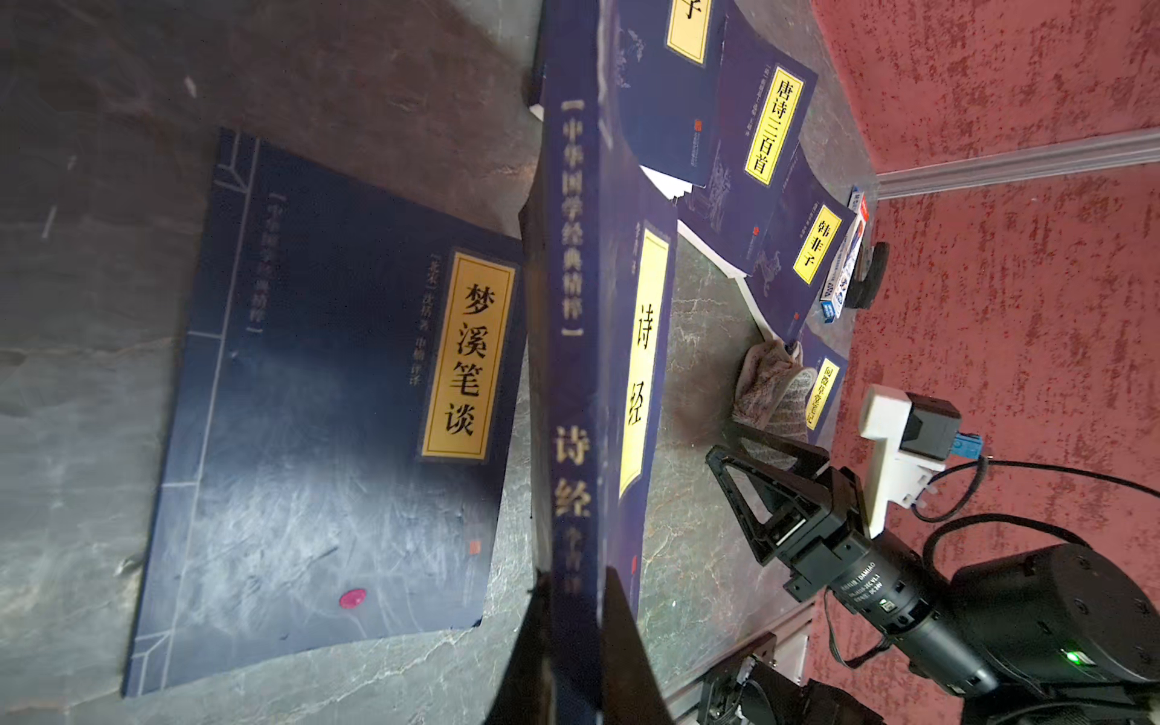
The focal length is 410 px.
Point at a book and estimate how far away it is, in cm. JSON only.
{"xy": [328, 515], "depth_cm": 17.9}
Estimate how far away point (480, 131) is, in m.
0.212
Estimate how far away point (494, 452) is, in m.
0.212
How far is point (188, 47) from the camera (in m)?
0.137
